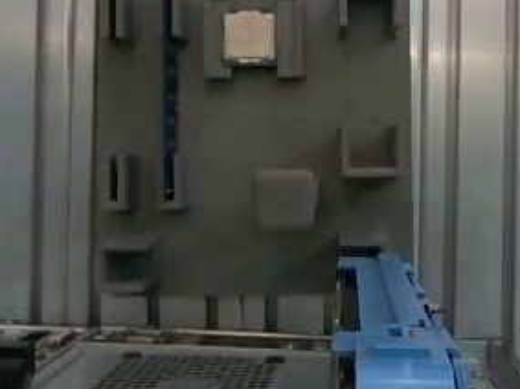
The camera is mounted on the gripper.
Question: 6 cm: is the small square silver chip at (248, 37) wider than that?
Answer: No

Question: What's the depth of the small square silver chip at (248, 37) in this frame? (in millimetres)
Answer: I'd estimate 474 mm.

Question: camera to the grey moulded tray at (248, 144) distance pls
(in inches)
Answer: It's about 19.0 in away.

